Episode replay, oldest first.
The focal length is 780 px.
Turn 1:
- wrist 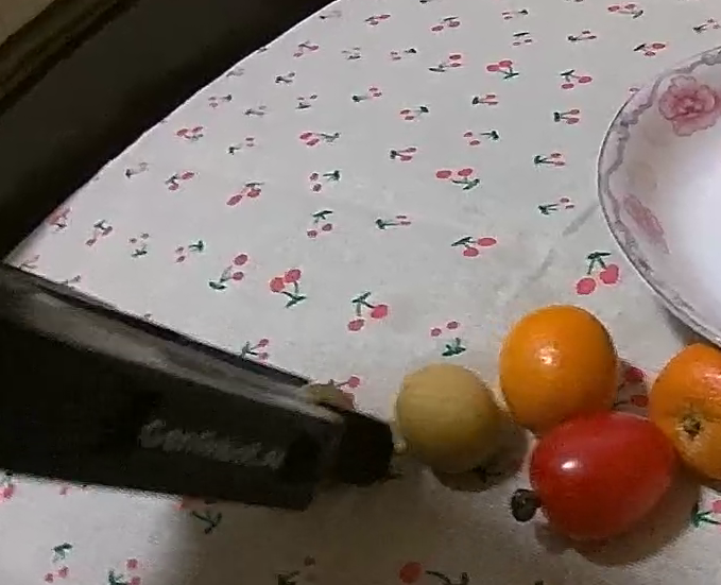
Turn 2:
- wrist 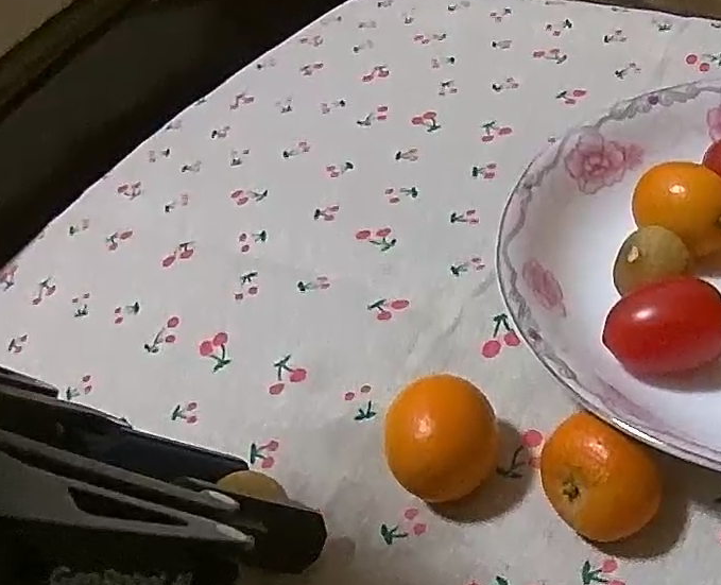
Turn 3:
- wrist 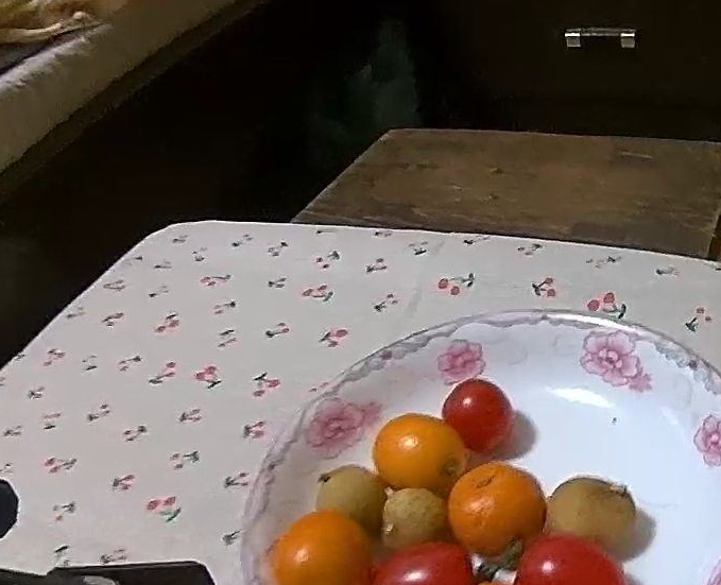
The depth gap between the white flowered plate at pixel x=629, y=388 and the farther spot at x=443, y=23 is 76.9 cm.
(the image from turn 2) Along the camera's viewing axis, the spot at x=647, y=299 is 21.4 cm out.
